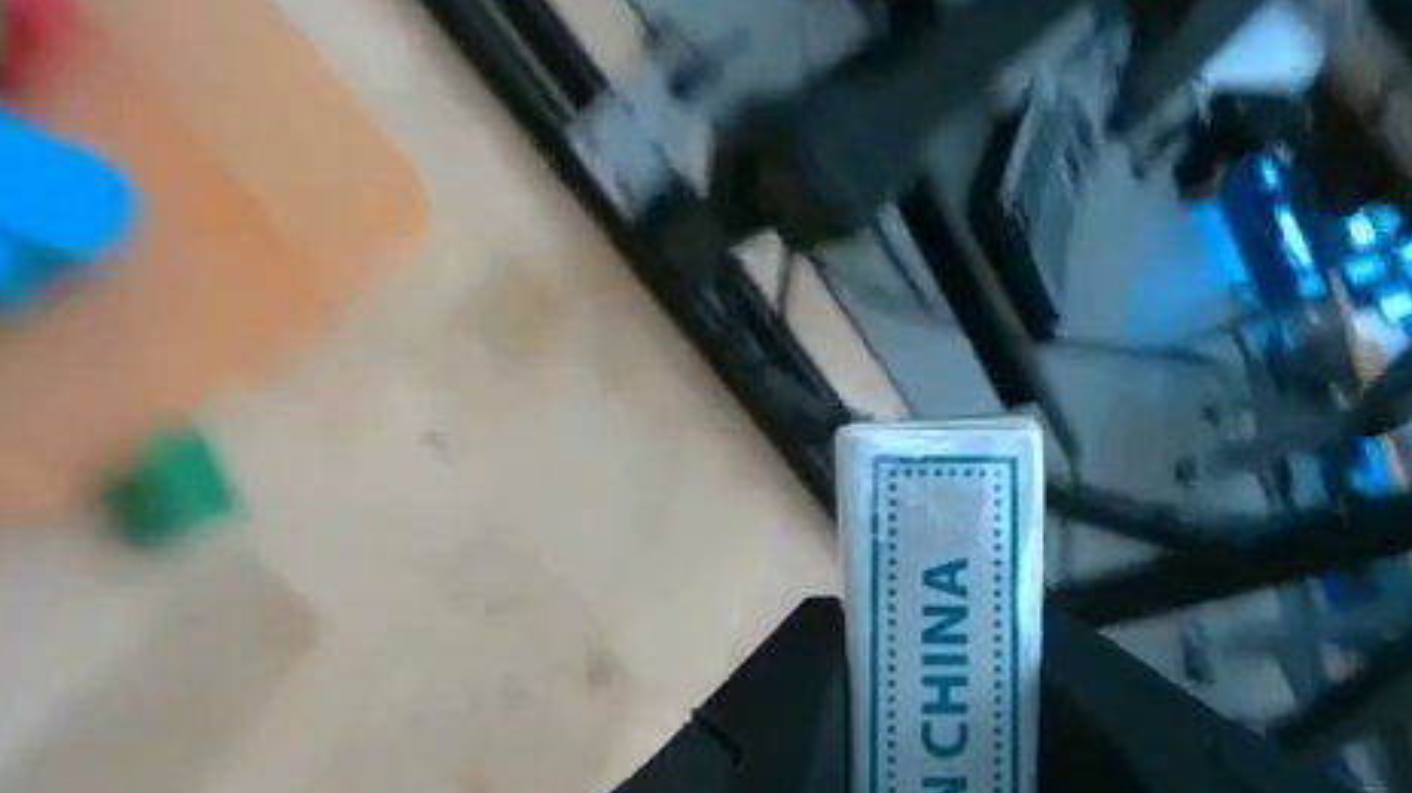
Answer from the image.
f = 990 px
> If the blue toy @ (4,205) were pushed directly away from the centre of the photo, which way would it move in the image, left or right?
left
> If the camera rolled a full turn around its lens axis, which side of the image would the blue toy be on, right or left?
left
